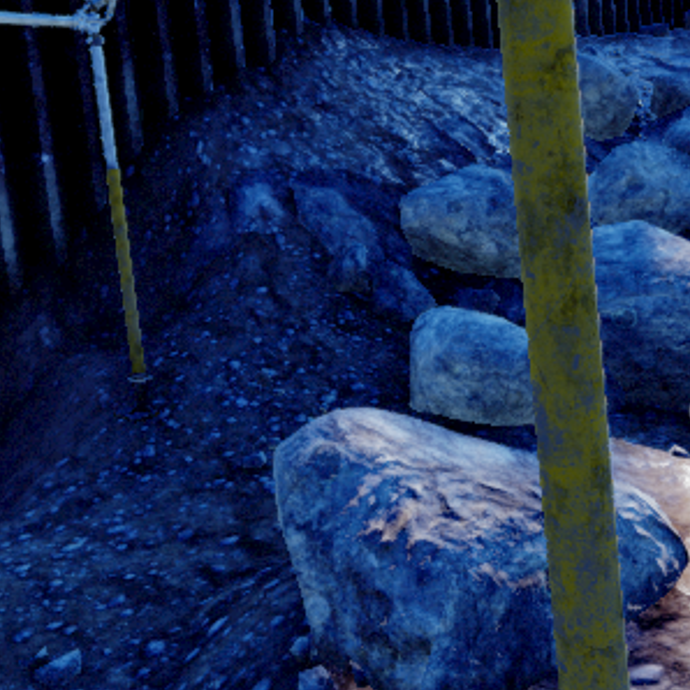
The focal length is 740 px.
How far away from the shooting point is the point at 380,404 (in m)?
4.99

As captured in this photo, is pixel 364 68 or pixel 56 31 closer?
pixel 56 31

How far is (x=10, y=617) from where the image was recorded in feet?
10.5

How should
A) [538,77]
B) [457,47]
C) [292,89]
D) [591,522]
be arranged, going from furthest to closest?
[457,47]
[292,89]
[591,522]
[538,77]

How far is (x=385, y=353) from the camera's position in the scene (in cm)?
559

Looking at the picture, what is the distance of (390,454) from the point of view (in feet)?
7.92

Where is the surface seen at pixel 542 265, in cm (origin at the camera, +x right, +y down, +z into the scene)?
(26, -11, 105)

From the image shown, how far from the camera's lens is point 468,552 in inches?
82.8

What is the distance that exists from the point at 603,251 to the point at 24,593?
148 inches

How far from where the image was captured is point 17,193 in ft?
21.4

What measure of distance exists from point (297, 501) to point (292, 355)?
3182 millimetres

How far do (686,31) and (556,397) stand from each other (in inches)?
647

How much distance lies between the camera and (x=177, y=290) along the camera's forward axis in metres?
6.54

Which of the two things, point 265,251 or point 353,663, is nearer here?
point 353,663

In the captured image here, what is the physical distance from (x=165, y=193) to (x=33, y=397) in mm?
2426

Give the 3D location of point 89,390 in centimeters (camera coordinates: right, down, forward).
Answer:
(-201, 34, 561)

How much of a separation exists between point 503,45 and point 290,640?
6.33ft

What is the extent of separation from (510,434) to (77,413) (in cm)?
310

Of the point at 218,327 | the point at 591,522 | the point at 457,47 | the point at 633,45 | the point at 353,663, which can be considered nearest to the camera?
the point at 591,522

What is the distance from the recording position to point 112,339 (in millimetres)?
6272

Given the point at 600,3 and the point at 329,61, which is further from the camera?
the point at 600,3

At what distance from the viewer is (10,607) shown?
327cm

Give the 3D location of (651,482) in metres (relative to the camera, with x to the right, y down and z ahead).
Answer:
(1.10, 0.48, 3.04)
